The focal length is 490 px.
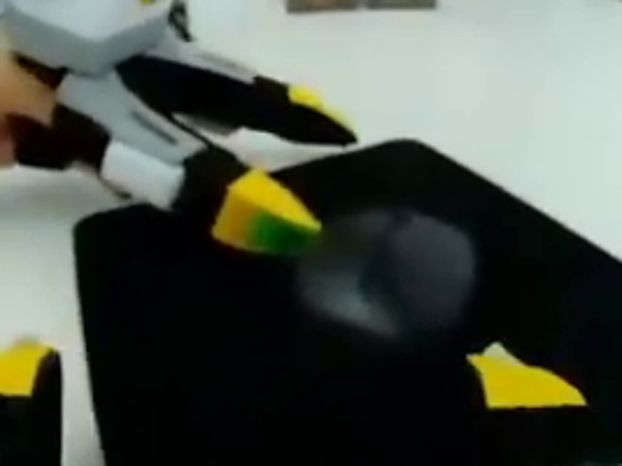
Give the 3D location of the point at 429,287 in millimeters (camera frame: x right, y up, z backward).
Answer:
(36, -17, -147)

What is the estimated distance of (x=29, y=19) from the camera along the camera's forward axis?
176 millimetres

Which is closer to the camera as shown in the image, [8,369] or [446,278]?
[8,369]

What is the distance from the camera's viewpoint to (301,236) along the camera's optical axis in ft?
0.622

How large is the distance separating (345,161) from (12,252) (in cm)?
18.7

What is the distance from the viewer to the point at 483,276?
19.0 centimetres

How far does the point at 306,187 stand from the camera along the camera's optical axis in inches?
10.13

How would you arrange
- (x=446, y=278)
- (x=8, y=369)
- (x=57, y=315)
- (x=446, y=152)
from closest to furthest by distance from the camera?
(x=8, y=369), (x=446, y=278), (x=57, y=315), (x=446, y=152)

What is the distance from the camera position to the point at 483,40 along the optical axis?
516 millimetres

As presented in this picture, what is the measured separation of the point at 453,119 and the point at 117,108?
0.745 ft

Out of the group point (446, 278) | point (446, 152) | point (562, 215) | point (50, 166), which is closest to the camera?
point (446, 278)

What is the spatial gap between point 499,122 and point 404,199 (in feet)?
0.418

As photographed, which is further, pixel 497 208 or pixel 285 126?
pixel 285 126

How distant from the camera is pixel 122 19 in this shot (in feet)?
0.615

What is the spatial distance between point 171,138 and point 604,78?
40.4 cm

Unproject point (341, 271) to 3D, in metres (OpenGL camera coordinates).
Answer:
(0.009, -0.012, -0.152)

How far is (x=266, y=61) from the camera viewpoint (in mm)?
472

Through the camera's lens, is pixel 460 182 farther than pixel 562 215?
Yes

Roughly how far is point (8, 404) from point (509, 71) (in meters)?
0.454

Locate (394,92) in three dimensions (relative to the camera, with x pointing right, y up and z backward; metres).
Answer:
(0.068, 0.110, -0.378)

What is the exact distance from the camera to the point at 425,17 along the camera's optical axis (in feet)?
2.036

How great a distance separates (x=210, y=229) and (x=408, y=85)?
26.3 cm

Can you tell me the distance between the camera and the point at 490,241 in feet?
0.683
